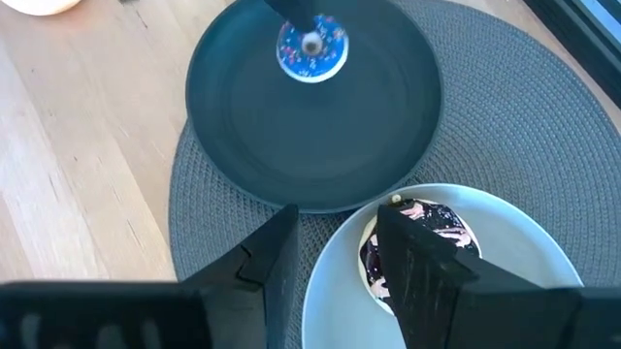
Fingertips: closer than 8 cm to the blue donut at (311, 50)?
No
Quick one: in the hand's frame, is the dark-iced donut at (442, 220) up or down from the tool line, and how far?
Down: 4.8 cm
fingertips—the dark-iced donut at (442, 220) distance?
13.1 cm
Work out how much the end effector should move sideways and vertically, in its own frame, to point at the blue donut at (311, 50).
Left: 0.9 cm / up: 6.1 cm
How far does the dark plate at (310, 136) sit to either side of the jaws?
Left: 0.9 cm
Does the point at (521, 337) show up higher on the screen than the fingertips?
No
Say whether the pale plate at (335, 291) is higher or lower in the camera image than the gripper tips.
Lower
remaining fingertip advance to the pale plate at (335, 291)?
8.3 cm
